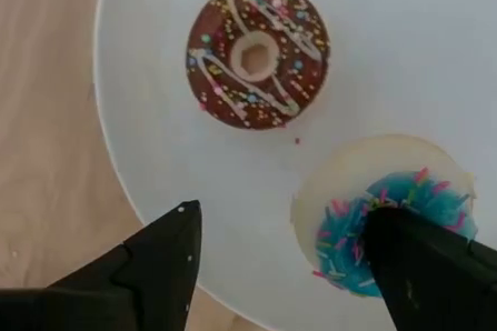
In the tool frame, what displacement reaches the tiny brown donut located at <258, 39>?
0.6 centimetres left, 4.8 centimetres up, 1.9 centimetres forward
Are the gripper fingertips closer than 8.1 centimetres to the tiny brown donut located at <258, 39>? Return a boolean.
True
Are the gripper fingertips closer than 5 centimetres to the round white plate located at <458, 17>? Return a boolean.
False
